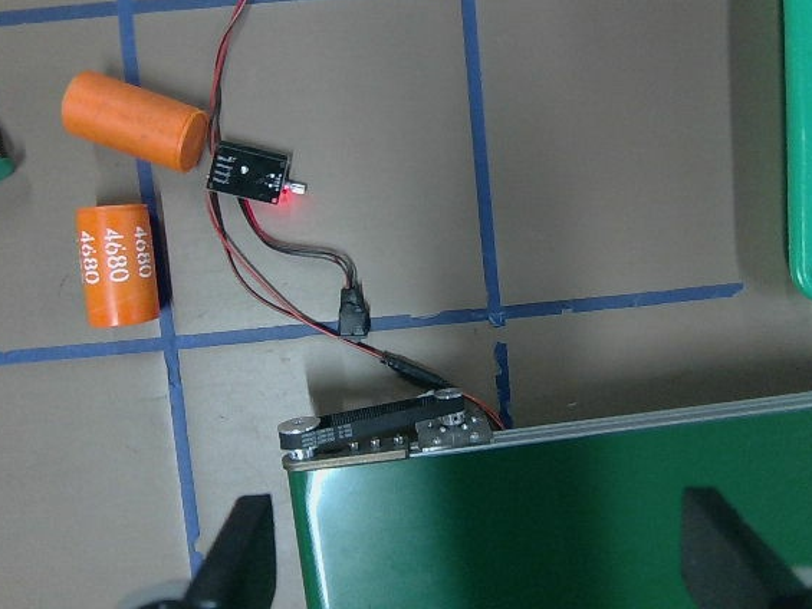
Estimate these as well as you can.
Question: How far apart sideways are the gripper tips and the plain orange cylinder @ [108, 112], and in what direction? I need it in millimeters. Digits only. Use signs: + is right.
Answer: -214

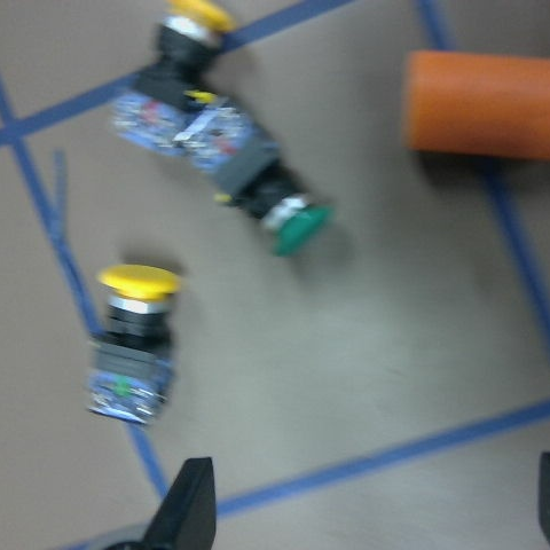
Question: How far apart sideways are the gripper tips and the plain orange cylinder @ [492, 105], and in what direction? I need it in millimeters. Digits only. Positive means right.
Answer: +59

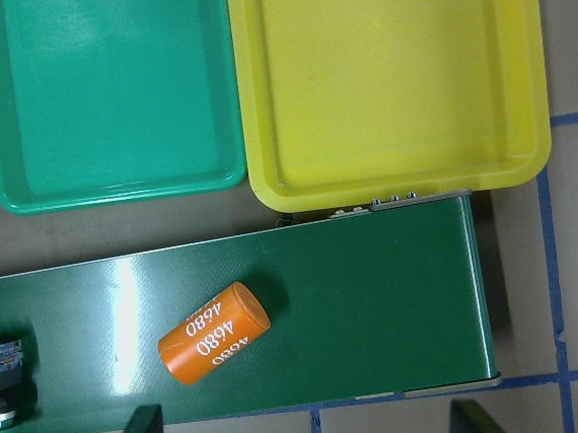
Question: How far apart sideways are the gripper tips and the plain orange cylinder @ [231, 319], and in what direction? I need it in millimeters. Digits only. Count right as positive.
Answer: -41

